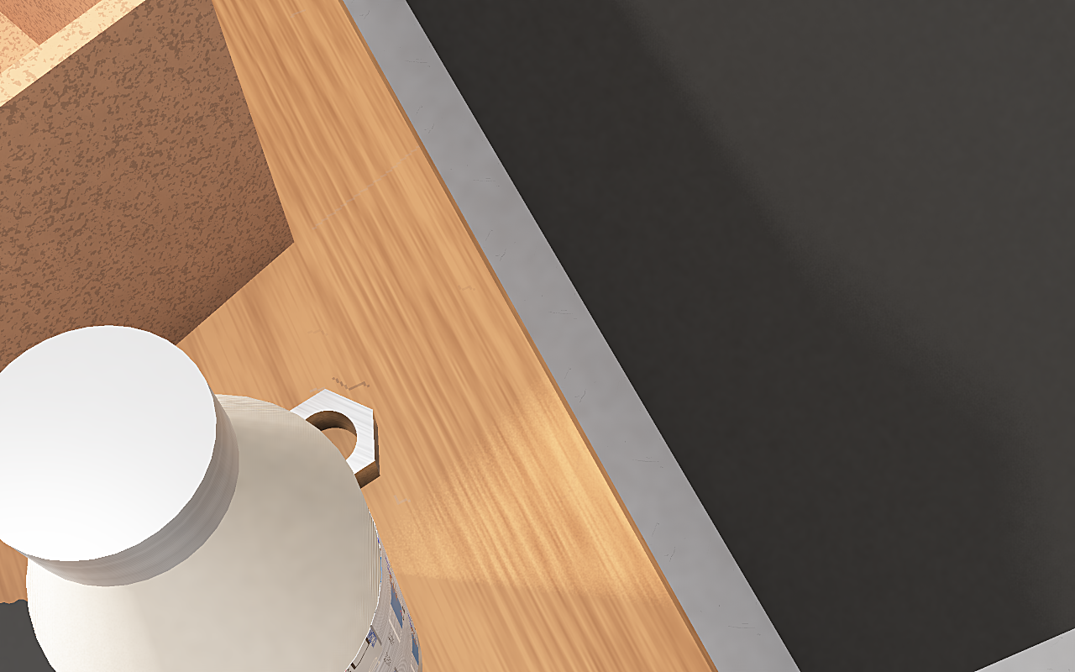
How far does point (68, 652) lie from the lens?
0.169m

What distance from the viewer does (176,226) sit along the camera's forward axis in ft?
0.983

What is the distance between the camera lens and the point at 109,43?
23.9 centimetres

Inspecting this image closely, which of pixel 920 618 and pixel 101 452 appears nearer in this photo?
pixel 101 452

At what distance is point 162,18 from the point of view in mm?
247

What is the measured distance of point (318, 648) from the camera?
17.8cm

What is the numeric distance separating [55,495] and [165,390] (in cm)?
1.7

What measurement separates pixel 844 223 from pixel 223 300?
331 mm

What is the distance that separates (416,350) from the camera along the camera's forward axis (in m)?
0.338

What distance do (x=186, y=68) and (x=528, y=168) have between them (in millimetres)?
789

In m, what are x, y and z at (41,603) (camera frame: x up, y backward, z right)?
(-0.039, -0.168, -0.073)

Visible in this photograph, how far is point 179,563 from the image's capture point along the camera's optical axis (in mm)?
145

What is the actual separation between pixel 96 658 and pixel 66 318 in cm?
14.4

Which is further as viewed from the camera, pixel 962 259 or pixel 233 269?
pixel 962 259

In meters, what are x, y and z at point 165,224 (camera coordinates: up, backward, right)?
(0.029, -0.295, -0.096)

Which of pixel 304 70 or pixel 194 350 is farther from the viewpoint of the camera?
pixel 304 70

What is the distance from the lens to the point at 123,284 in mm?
298
